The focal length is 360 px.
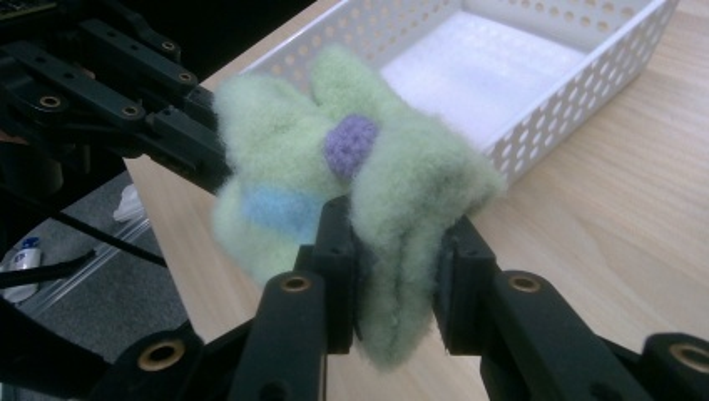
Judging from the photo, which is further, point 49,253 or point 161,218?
point 49,253

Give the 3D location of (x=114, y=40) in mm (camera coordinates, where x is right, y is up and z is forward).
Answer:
(-100, 67, 151)

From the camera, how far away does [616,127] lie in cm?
26.7

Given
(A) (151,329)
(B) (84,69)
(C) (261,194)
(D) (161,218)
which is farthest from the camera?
(A) (151,329)

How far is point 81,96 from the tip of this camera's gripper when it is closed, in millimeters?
114

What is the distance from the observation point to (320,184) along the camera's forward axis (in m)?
0.09

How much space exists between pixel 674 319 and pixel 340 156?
22.2 centimetres

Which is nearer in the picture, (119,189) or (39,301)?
(39,301)

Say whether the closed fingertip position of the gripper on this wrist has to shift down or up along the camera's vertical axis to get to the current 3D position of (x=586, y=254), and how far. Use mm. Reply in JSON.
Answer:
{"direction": "down", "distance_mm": 28}

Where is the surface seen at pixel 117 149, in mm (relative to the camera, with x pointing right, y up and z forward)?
(-90, 20, 138)

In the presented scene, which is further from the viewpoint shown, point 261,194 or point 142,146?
point 142,146

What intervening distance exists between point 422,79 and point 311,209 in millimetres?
299

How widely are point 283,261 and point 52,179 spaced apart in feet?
0.58

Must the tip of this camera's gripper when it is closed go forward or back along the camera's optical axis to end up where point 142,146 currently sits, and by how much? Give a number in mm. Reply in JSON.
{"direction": "forward", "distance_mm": 26}

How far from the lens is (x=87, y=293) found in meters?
1.21

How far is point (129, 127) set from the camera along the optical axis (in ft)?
0.43

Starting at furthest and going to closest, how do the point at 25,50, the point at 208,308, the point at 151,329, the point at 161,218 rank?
the point at 151,329 > the point at 161,218 > the point at 208,308 > the point at 25,50

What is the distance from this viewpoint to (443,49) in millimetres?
368

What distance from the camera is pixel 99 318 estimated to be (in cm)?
114.3

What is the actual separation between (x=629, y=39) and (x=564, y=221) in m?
0.12

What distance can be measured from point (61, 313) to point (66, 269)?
5.69 inches

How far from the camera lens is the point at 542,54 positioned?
0.33 metres

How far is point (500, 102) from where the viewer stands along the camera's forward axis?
12.24 inches

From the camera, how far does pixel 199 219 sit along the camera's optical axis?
346mm

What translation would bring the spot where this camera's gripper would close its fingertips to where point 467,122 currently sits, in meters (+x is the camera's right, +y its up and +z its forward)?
(0.088, 0.073, 0.198)

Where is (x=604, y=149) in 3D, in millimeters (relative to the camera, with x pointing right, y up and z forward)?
(181, 37, 261)

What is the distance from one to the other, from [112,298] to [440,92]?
49.94 inches
